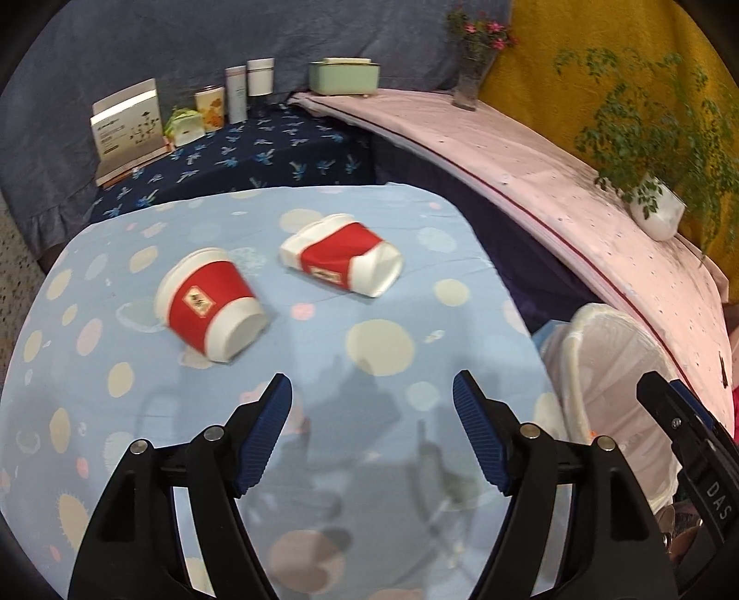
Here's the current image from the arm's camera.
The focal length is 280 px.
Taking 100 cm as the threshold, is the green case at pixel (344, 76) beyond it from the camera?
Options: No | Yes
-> No
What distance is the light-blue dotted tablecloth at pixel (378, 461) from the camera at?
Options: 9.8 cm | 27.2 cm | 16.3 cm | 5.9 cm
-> 16.3 cm
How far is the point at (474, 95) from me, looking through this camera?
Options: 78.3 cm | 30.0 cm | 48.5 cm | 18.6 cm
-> 78.3 cm
